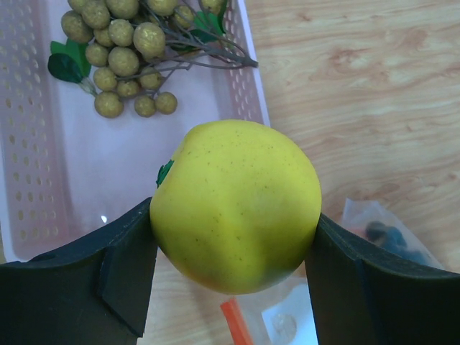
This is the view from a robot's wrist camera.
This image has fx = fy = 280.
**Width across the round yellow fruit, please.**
68mm

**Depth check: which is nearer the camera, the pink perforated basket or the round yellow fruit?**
The round yellow fruit

